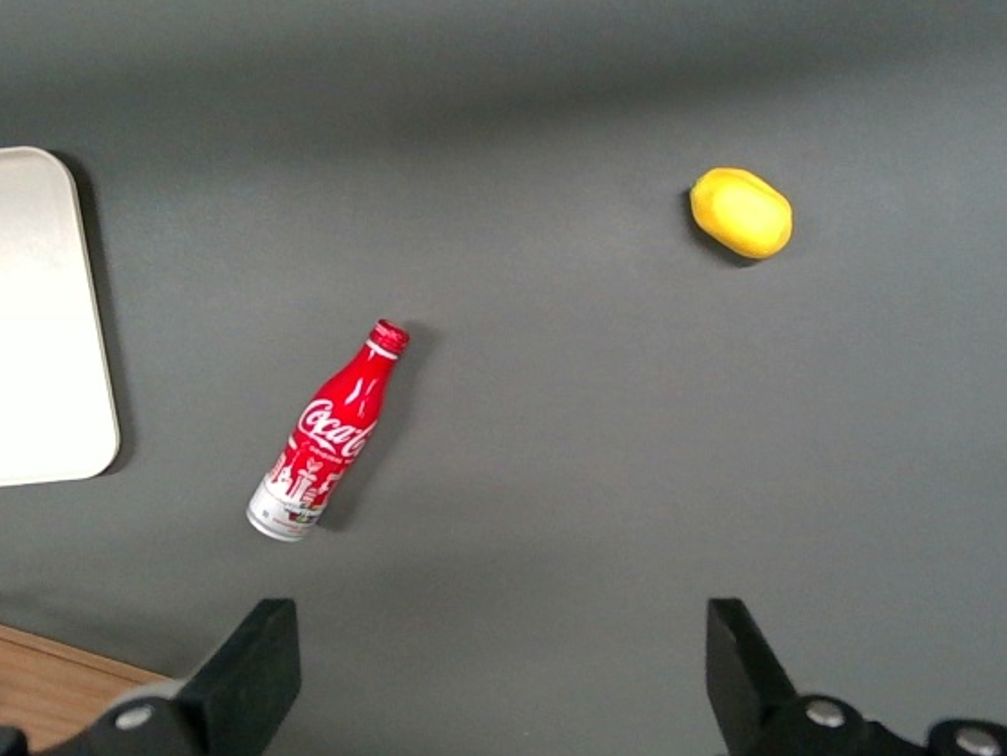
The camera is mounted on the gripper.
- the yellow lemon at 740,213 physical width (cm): 6
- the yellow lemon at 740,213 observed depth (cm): 51
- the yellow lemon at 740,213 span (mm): 83
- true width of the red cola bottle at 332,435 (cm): 5
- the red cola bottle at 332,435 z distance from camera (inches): 21
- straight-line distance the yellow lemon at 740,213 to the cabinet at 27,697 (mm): 660
